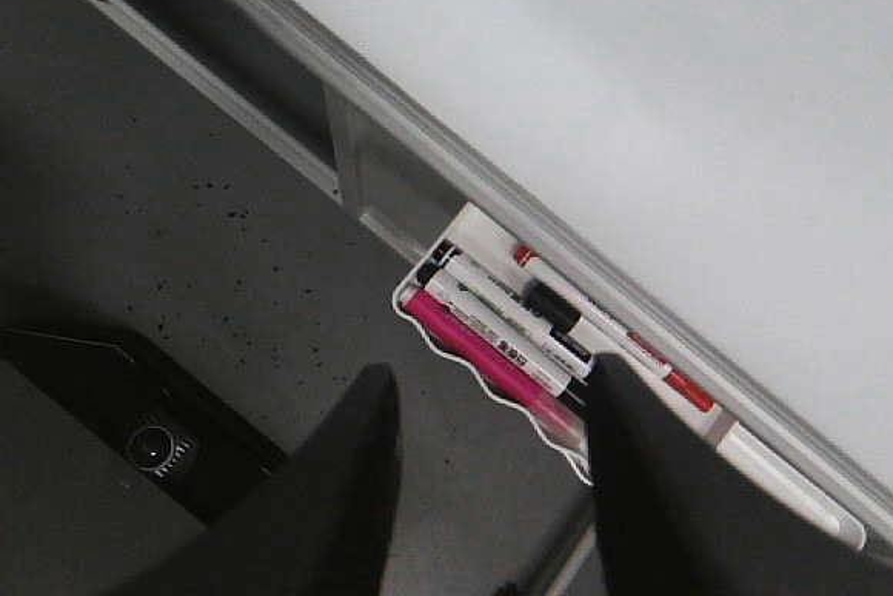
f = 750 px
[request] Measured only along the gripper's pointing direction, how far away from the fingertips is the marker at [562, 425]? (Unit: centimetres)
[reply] Still 26.4 cm.
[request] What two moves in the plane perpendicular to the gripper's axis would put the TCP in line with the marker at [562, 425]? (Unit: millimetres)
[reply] The gripper should go 40 mm to the right and 198 mm down.
